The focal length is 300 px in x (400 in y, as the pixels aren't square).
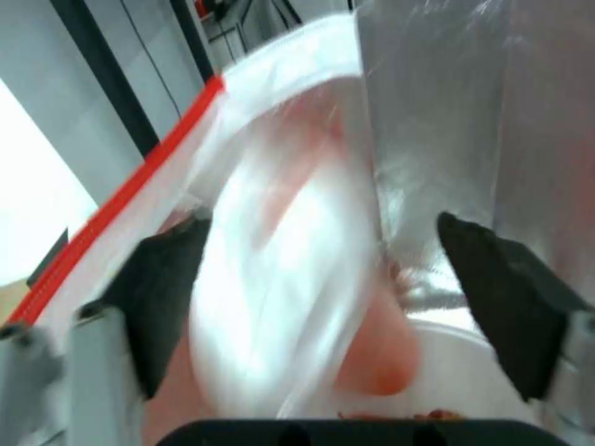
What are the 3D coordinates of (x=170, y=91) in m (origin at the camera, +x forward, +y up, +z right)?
(1.040, 0.343, -0.442)

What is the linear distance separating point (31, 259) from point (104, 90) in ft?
1.16

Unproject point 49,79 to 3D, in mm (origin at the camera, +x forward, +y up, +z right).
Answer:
(619, 224, -516)

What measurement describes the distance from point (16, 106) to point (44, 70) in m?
0.09

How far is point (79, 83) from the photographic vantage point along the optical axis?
681 millimetres

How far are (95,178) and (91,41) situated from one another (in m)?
0.22

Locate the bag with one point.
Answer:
(445, 124)

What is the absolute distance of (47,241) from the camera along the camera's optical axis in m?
0.69

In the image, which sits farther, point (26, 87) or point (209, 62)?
point (209, 62)

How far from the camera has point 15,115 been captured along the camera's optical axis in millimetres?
552

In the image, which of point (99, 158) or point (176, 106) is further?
point (176, 106)

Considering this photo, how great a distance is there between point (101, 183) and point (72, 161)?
71 mm

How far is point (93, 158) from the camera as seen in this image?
68.9 centimetres

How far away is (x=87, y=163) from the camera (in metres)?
0.67

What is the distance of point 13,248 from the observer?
696 millimetres

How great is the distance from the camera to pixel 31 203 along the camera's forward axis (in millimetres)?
637

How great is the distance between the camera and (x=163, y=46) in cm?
104.3

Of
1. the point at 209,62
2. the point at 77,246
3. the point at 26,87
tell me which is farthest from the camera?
the point at 209,62
